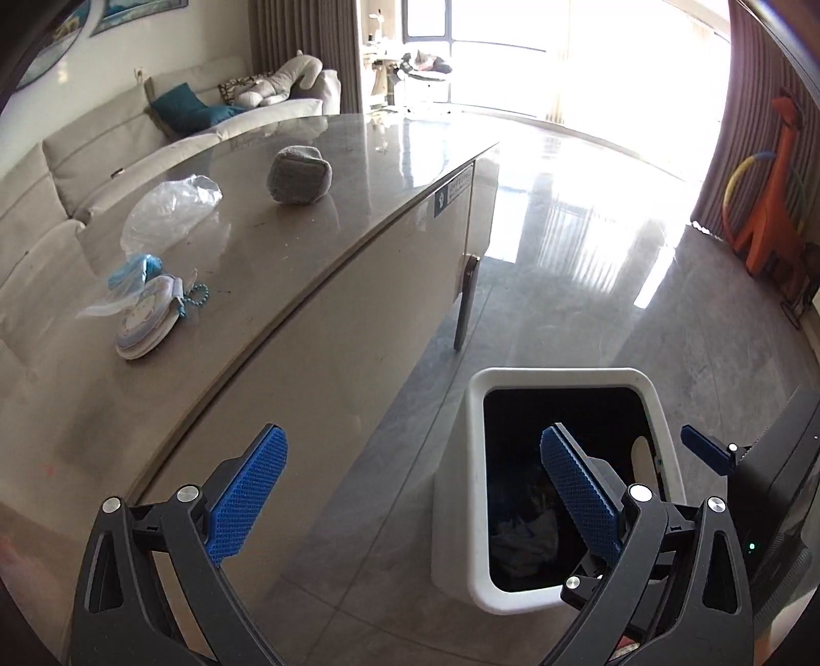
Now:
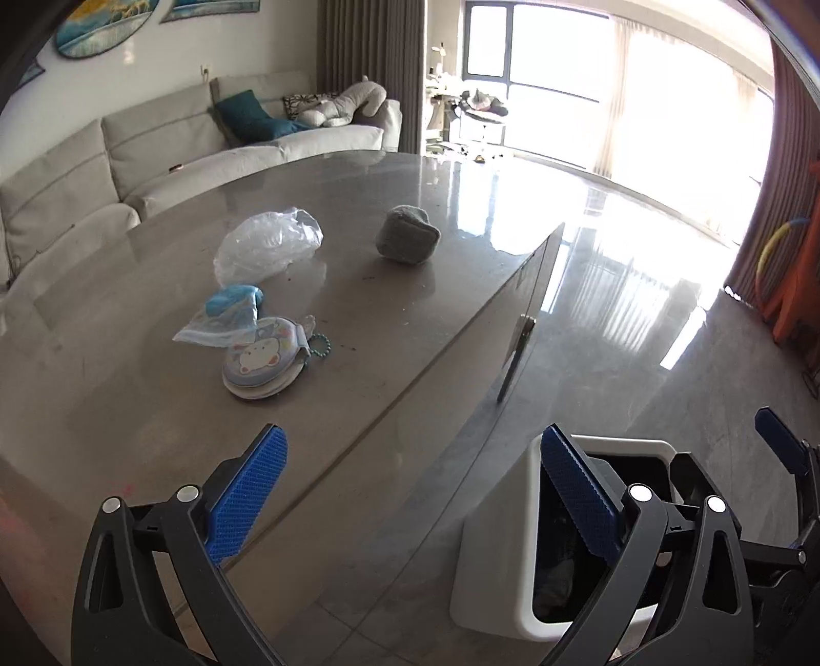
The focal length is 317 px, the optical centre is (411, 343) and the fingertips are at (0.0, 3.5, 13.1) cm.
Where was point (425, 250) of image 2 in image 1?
[316, 185]
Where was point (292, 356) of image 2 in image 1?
[165, 307]
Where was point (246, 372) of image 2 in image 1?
[128, 332]
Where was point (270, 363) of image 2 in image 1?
[145, 319]
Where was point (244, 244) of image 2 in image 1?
[140, 217]
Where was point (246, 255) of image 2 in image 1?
[145, 228]
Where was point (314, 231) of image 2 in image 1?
[211, 192]
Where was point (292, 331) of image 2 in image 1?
[169, 285]
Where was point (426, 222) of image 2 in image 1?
[315, 157]
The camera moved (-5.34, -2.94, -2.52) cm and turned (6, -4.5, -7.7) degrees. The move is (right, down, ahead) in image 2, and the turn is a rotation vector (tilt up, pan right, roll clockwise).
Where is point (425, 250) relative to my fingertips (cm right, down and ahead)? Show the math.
In image 1: (316, 185)
Lens distortion: too large to triangulate
Estimated depth ≈ 26.0 cm
Right of the camera ≈ 1.2 cm
Down from the camera ≈ -7.9 cm
Offset = (right, down, depth) − fingertips = (1.2, -7.9, 26.0) − (0.0, 3.5, 13.1) = (1.2, -11.4, 12.9) cm
Is that point where the fingertips would close? no
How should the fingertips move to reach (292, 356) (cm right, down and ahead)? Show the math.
In image 1: (165, 307)
Lens distortion: too large to triangulate
Estimated depth ≈ 17.2 cm
Right of the camera ≈ -6.8 cm
Down from the camera ≈ 0.7 cm
Offset = (right, down, depth) − fingertips = (-6.8, 0.7, 17.2) − (0.0, 3.5, 13.1) = (-6.8, -2.8, 4.1) cm
Is that point where the fingertips would close? no
